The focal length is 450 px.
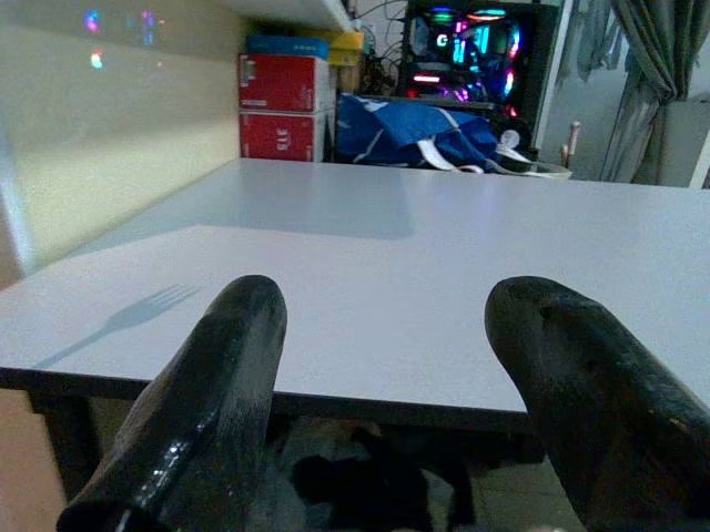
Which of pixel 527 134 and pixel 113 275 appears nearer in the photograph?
pixel 113 275

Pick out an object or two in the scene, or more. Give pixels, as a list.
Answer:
- white table (444, 277)

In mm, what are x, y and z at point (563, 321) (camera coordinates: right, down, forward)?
(35, 10, 77)

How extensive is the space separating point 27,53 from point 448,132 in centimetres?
80.6

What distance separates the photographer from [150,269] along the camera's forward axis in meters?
0.39

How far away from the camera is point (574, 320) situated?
0.248 ft

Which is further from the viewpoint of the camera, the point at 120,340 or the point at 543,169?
the point at 543,169

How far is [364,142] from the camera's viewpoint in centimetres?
100.4

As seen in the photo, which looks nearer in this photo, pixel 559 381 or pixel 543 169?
pixel 559 381

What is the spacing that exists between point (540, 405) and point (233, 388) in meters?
0.06

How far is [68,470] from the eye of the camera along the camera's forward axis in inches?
12.69

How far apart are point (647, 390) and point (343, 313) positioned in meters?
0.28

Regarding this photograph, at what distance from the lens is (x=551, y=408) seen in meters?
0.08

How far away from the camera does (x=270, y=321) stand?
90 mm

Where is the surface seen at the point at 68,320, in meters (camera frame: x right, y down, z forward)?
(-0.193, 0.040, 0.303)

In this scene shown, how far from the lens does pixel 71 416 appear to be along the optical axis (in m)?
0.30

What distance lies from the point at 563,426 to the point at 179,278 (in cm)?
34.8

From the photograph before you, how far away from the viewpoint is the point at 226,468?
0.06 meters
